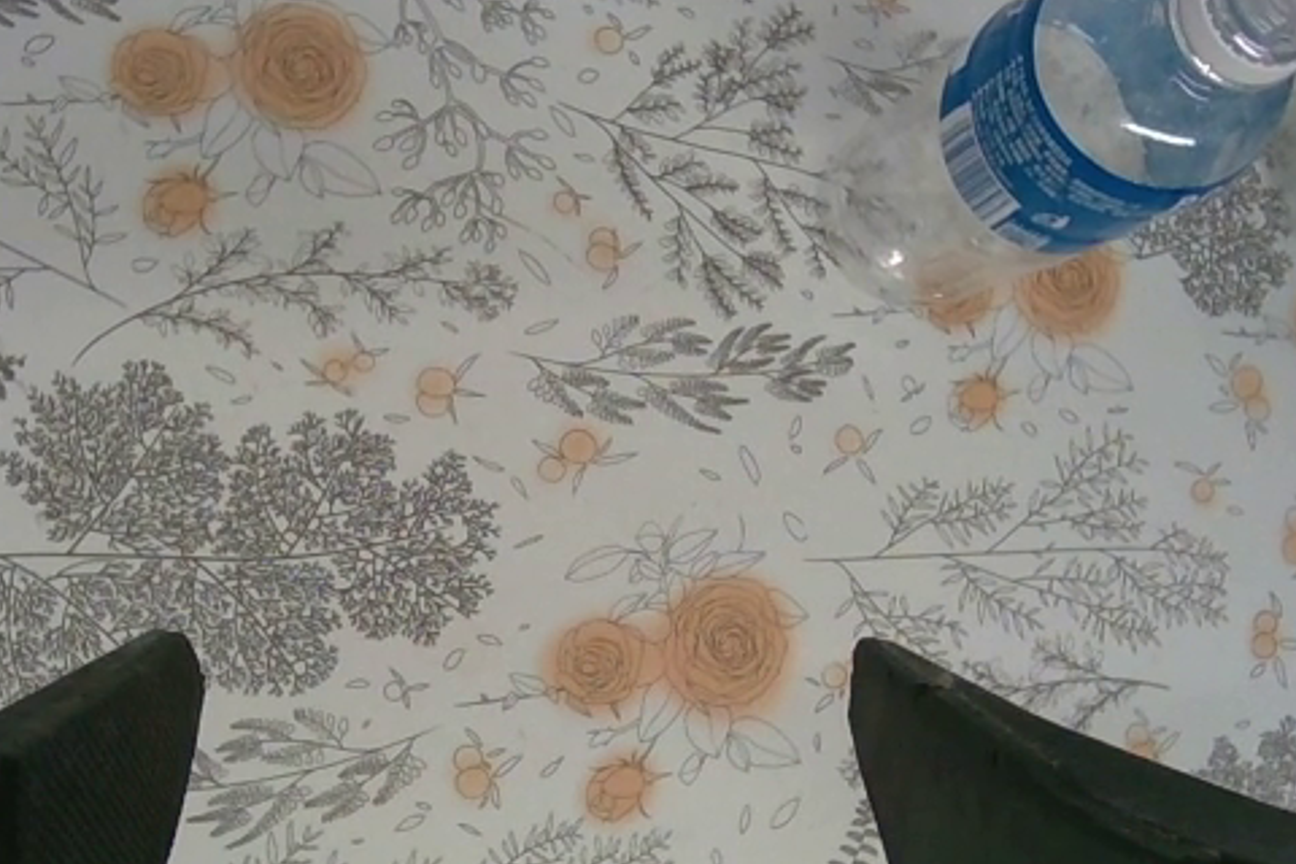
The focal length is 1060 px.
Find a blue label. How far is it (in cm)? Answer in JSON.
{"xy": [1027, 182], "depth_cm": 25.3}
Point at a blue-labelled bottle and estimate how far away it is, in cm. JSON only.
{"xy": [1124, 87], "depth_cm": 22.4}
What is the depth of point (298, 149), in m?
0.319
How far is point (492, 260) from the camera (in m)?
0.327
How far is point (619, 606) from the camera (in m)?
0.330
